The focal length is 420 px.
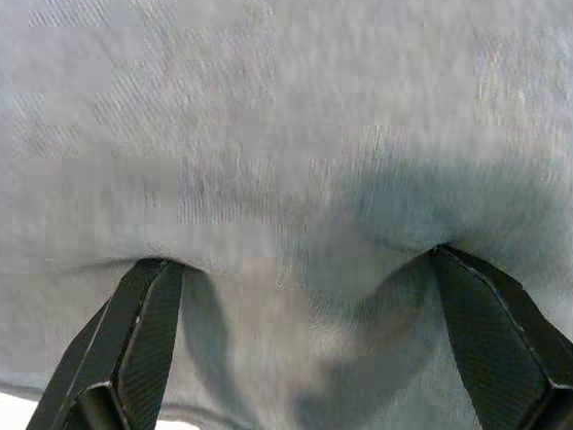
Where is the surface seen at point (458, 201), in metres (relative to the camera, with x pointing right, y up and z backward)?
(0.037, 0.003, -0.091)

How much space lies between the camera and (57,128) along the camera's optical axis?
82mm

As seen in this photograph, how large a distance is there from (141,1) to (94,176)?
0.120ft

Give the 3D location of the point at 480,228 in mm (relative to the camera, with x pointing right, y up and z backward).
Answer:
(44, -3, -95)

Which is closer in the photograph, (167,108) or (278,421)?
(167,108)

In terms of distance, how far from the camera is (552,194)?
0.090 m

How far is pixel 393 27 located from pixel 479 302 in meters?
0.059

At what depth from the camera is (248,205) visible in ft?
0.289

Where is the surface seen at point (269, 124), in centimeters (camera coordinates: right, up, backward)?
(-0.4, 1.8, -8.3)

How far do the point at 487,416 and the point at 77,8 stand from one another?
0.114 metres

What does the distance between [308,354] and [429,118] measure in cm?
6.9

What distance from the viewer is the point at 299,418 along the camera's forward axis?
11.8 centimetres

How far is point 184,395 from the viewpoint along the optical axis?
122 millimetres

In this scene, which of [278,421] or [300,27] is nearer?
[300,27]

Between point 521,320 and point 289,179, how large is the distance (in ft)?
0.166

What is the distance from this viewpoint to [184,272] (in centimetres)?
10.4

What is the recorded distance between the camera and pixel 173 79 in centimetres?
8.1

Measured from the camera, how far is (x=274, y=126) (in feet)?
0.272

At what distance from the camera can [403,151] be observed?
0.279 ft

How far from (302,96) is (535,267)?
0.068m
